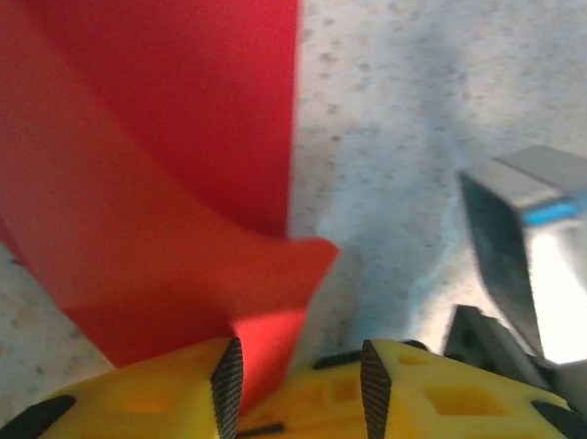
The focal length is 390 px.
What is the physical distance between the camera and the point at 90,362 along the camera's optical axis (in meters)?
0.08

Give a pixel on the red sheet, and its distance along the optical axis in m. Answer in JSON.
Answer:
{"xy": [177, 124], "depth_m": 0.072}

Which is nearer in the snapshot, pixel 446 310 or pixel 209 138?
pixel 209 138

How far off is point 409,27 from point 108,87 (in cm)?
8.7

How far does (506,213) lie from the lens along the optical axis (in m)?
0.09

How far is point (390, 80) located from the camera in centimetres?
11.4

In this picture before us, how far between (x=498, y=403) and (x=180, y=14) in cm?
8.4

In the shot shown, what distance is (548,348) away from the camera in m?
0.09

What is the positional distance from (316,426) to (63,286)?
0.07m

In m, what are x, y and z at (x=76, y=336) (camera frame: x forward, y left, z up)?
(0.077, 0.043, -0.023)

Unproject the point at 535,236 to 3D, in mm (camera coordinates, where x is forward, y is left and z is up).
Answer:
(77, -48, -3)

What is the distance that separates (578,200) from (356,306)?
0.09 metres

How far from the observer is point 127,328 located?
7.6 centimetres

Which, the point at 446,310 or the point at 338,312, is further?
the point at 446,310

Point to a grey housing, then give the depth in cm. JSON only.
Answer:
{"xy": [537, 235], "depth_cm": 7.7}

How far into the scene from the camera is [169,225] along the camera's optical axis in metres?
0.07

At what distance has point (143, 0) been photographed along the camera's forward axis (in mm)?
63

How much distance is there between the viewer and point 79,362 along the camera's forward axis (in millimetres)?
79

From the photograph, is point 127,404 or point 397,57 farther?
point 397,57
